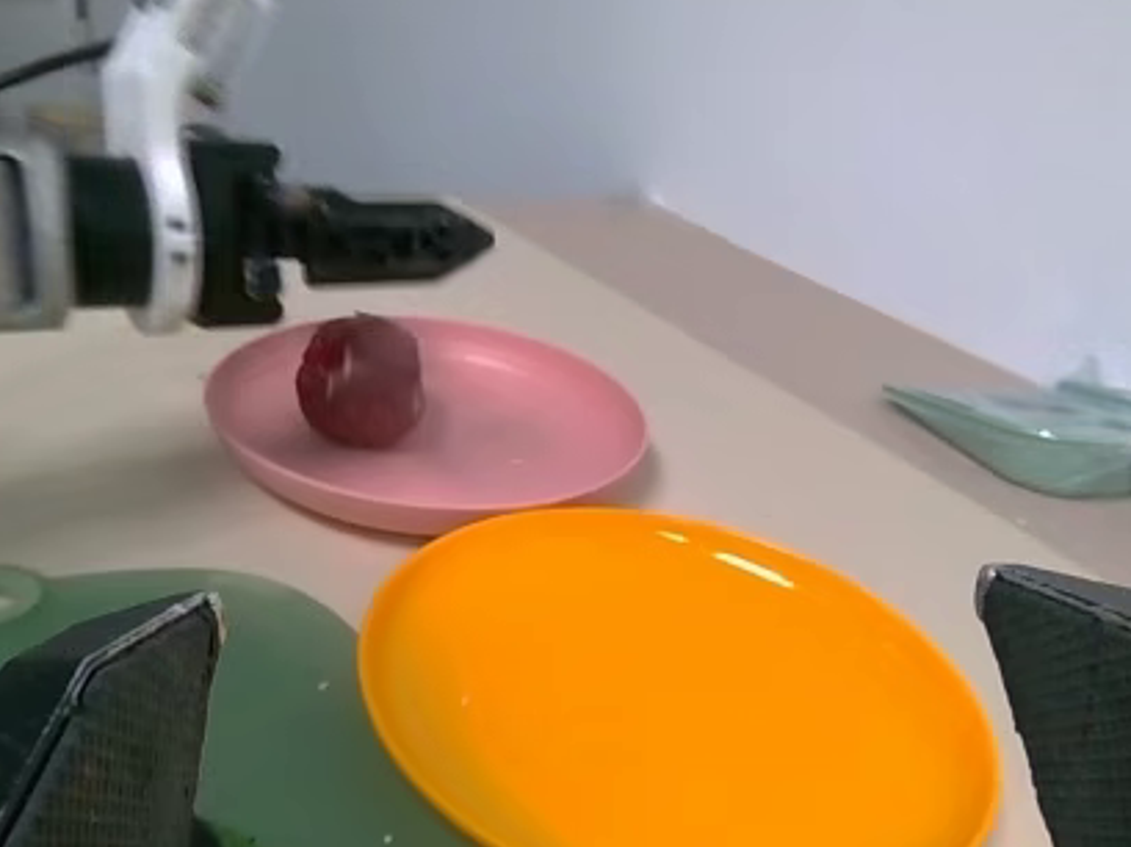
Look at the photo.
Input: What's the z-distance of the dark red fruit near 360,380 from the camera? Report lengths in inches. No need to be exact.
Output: 18 inches.
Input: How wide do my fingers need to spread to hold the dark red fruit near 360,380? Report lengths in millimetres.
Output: 54 millimetres.
